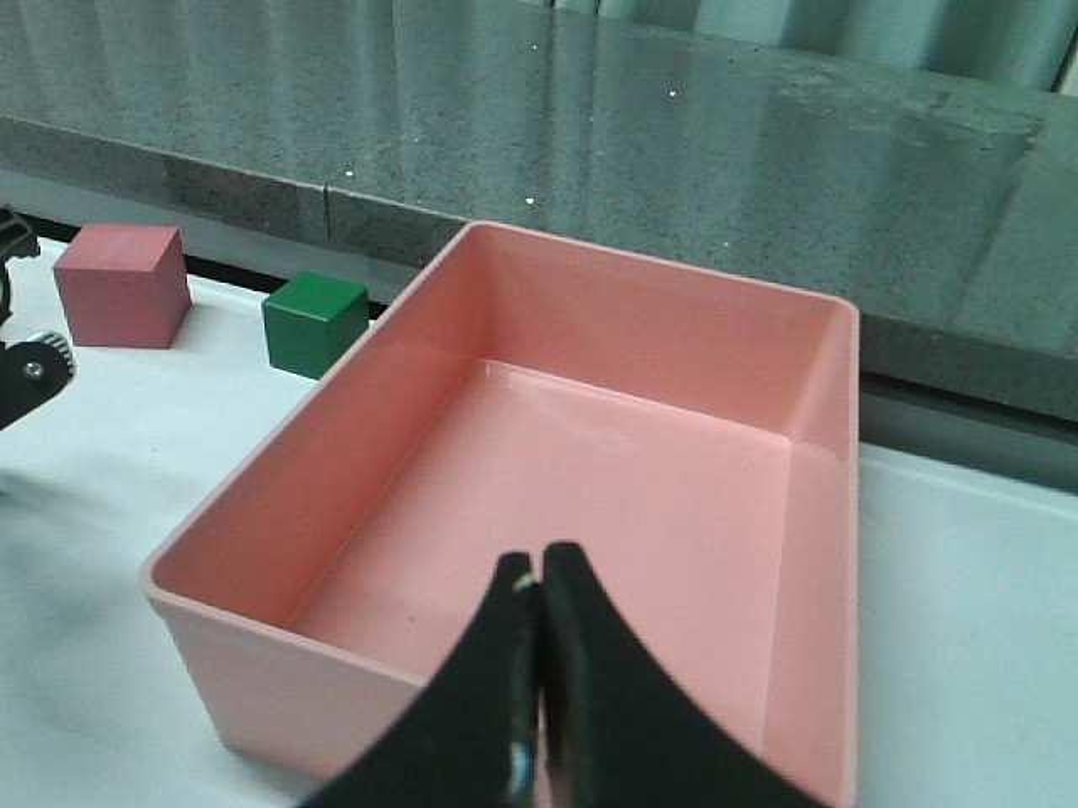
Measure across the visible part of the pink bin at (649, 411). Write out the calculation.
True size: about 25.1 cm
Opposite edges: (218, 488), (855, 525)
Size in pixels = sqrt((855 - 218)^2 + (525 - 488)^2) = 638 px
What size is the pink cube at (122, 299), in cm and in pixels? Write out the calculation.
True size: about 8.1 cm
Opposite edges: (122, 224), (122, 345)
Size in pixels = 345 - 224 = 121 px
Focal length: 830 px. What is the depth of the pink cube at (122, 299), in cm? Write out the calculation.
Depth = focal length * true size / size in pixels = 830 * 8.1 / 121 = 55.6 cm
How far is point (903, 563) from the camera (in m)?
0.458
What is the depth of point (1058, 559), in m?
0.471
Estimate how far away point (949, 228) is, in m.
0.607
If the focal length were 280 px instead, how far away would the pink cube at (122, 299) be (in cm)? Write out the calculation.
Depth = focal length * true size / size in pixels = 280 * 8.1 / 121 = 18.7 cm
